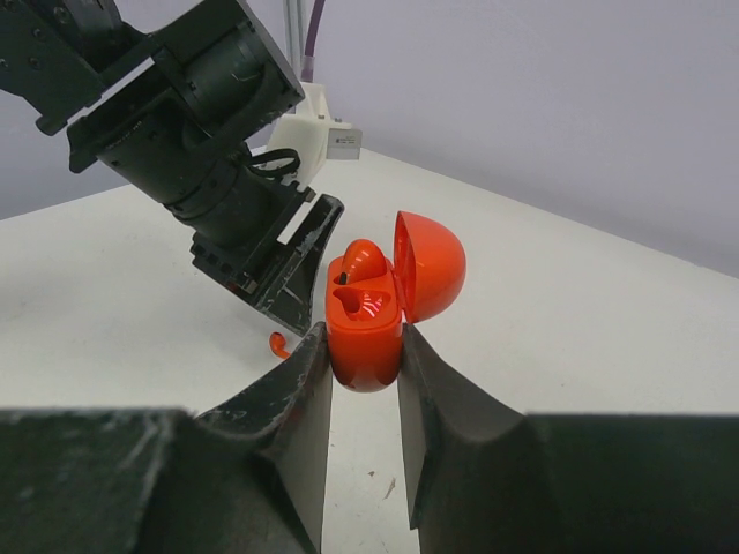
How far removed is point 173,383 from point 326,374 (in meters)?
0.296

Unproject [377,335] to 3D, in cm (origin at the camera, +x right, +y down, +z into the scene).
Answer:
(0.1, 1.4, 11.3)

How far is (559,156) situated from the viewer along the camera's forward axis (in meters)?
0.617

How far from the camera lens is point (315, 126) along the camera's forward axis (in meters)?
0.329

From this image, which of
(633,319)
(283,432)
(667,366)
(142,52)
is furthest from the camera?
(633,319)

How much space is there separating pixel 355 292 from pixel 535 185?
1.984 feet

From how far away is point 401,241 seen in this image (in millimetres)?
132

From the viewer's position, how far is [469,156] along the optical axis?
0.717 metres

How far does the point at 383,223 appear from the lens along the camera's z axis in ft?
1.966

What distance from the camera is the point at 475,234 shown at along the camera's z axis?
579mm

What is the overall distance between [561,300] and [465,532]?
449mm

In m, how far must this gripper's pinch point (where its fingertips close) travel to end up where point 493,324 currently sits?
0.311

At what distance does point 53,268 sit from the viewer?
493mm

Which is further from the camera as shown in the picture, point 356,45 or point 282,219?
point 356,45

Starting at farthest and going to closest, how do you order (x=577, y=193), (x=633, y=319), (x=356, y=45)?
(x=356, y=45) > (x=577, y=193) > (x=633, y=319)

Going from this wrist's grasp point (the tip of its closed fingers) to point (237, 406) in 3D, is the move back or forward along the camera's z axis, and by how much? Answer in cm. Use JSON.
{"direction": "back", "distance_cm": 6.9}

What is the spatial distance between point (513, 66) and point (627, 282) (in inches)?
12.92

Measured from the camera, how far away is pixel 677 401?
363mm

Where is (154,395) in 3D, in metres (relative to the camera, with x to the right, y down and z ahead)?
(-0.172, 0.091, 0.354)

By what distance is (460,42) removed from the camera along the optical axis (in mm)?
648

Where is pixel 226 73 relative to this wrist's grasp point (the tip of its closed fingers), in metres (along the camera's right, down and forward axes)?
(-0.074, -0.126, 0.084)

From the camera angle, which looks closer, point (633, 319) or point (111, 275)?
point (633, 319)

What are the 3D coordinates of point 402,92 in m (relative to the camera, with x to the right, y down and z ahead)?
(0.052, -0.316, 0.754)

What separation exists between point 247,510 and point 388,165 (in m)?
0.751

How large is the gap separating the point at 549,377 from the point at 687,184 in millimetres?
332

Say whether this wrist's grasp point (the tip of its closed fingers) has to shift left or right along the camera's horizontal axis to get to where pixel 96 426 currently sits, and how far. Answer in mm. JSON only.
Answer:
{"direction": "left", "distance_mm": 19}

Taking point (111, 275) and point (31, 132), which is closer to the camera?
point (111, 275)
